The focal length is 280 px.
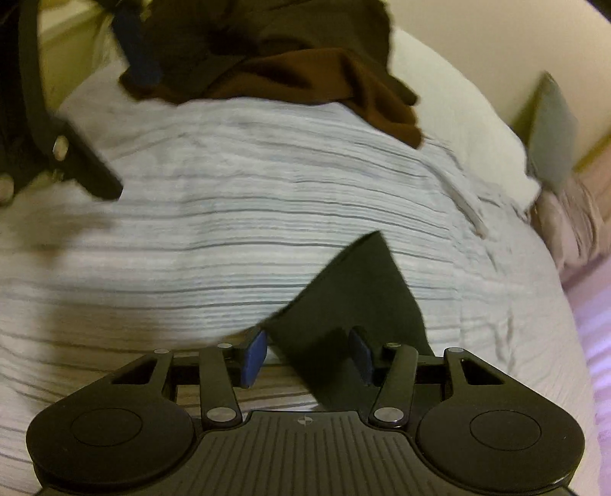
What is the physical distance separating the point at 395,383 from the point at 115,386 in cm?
7.7

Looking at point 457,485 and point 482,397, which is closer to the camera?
point 457,485

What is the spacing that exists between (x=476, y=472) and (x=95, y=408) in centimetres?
8.4

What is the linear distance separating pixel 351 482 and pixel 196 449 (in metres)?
0.03

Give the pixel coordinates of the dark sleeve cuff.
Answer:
(355,298)

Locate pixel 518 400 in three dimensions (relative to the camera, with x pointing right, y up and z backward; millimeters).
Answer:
(57, -35, -53)

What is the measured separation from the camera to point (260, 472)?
4.1 cm

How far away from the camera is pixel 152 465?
38mm

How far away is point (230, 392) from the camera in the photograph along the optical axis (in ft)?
0.22

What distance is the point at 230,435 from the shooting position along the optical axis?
5.1 centimetres

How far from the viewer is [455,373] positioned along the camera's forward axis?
72mm

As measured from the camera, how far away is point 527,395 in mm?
53

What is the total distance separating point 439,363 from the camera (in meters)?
0.09

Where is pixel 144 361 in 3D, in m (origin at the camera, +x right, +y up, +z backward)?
(-0.052, -0.032, -0.081)

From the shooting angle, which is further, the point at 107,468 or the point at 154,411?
the point at 154,411

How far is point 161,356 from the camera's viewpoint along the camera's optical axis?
84 mm

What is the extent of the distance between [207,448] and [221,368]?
36 millimetres
